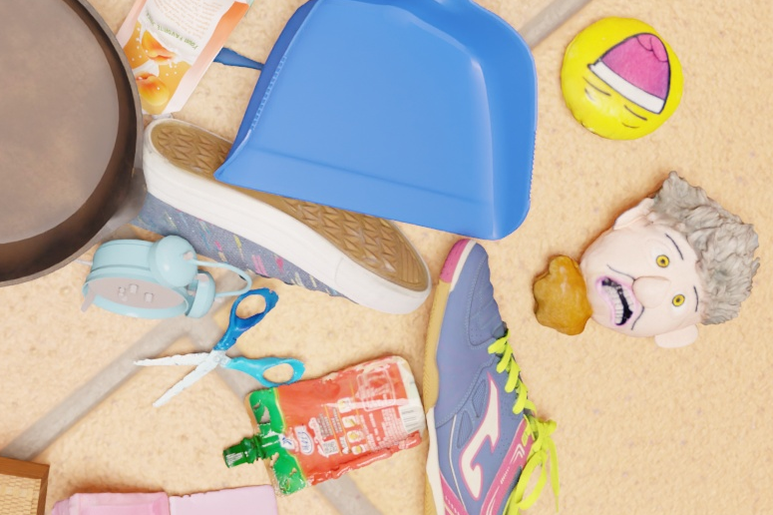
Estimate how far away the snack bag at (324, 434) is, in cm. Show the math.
Endpoints: (223, 457), (422, 405)
True size ≈ 15.5 cm
Size in pixels = √((422 − 223)² + (457 − 405)²) = 206 px
Focal length ≈ 920 px
Depth = focal length × true size ÷ size in pixels = 920 × 15.5 ÷ 206 = 69.2 cm
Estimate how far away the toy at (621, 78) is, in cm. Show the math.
Endpoints: (560, 78), (683, 78)
True size ≈ 9.3 cm
Size in pixels = 683 − 560 = 123 px
Depth = focal length × true size ÷ size in pixels = 920 × 9.3 ÷ 123 = 69.6 cm
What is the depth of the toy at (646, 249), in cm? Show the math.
Endpoints: (560, 332), (729, 212)
True size ≈ 15.7 cm
Size in pixels = √((729 − 560)² + (332 − 212)²) = 207 px
Depth = focal length × true size ÷ size in pixels = 920 × 15.7 ÷ 207 = 69.8 cm
